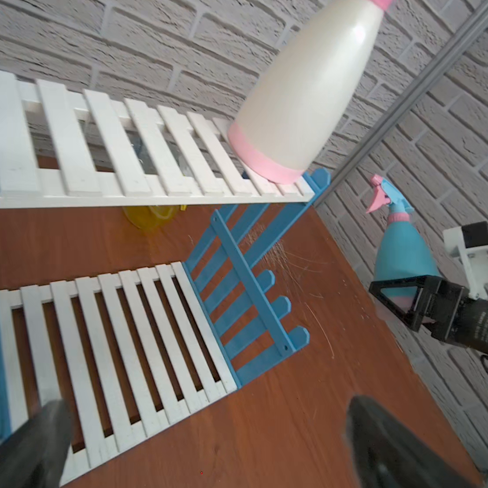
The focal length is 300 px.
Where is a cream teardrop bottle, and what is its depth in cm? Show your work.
Pixel: (296, 103)
Endpoints: (288, 43), (356, 87)
Size in the image = sqrt((356 - 288)**2 + (87 - 43)**2) = 81 px
Real size ~ 6.3 cm
Depth = focal length * real size / size in the image = 300 * 6.3 / 81 = 23.3 cm
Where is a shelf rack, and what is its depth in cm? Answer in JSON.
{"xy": [5, 182], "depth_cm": 14.5}
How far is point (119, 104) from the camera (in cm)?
23.5
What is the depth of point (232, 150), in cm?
28.2
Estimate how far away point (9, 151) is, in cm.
15.6
